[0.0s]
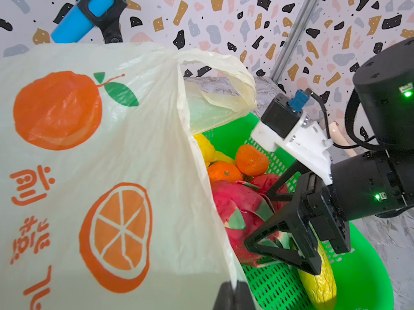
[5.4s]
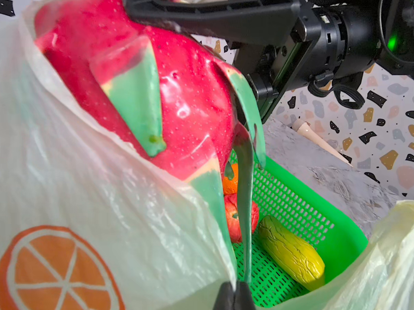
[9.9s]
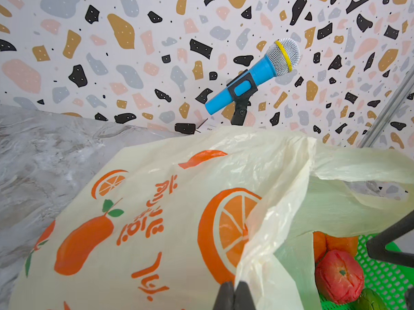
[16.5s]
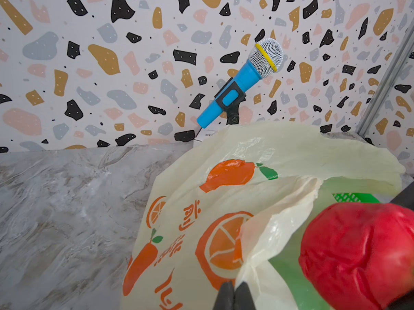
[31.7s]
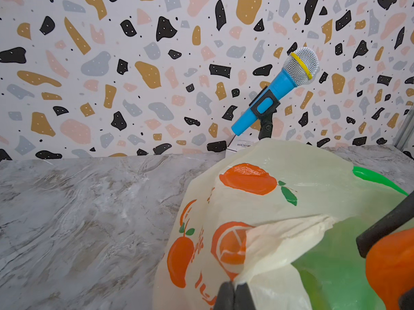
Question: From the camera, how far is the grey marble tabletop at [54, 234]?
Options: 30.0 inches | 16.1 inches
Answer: 16.1 inches

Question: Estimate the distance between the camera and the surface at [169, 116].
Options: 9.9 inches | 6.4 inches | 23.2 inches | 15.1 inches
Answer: 23.2 inches

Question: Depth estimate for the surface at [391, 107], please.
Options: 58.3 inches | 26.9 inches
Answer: 26.9 inches

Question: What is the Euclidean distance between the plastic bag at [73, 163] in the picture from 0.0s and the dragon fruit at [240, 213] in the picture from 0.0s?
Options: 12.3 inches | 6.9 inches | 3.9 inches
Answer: 6.9 inches

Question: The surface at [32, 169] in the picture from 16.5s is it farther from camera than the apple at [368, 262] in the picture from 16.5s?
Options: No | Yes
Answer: Yes

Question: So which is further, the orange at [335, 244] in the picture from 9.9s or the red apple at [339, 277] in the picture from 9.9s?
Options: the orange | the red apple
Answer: the orange

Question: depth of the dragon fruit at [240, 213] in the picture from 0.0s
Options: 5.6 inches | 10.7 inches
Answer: 10.7 inches

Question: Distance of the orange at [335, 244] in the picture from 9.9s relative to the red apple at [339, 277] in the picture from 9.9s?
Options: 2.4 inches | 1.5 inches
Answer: 2.4 inches

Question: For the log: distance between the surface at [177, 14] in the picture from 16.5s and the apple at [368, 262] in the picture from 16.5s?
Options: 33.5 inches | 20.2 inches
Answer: 20.2 inches

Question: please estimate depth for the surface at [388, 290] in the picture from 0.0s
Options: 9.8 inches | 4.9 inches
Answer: 9.8 inches

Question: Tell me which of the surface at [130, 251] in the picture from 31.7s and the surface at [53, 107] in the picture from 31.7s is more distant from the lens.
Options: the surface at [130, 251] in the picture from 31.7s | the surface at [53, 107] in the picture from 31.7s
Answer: the surface at [53, 107] in the picture from 31.7s

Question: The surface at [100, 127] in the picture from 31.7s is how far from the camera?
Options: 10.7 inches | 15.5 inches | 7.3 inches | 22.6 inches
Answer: 22.6 inches

